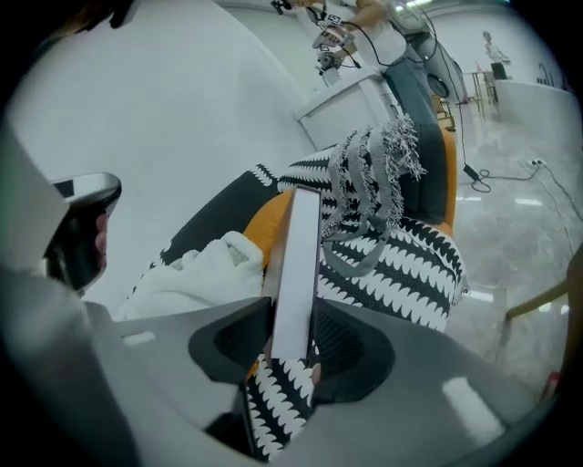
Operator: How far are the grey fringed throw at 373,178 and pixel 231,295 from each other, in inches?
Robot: 14.9 in
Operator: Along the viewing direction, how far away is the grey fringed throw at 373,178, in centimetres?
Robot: 25.7 cm
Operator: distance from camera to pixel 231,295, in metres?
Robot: 0.247 m
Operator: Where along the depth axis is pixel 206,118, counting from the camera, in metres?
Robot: 0.438 m
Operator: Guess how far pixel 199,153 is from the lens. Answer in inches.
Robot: 17.9 in
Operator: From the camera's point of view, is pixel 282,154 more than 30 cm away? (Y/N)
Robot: Y
